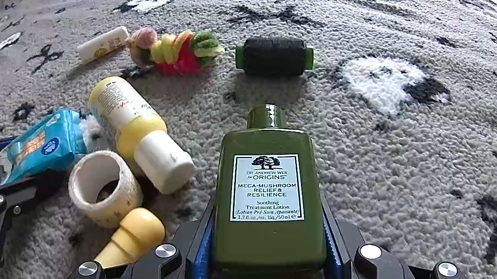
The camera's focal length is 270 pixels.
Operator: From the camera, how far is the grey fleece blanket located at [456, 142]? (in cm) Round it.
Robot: Estimated at 15 centimeters.
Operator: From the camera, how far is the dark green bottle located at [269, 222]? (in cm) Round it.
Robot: Estimated at 9 centimeters.
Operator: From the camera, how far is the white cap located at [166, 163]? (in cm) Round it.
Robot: Estimated at 12 centimeters.
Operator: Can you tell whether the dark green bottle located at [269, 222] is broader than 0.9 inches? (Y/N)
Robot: Y.
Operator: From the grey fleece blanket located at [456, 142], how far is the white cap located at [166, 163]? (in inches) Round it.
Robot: Close to 7 inches.
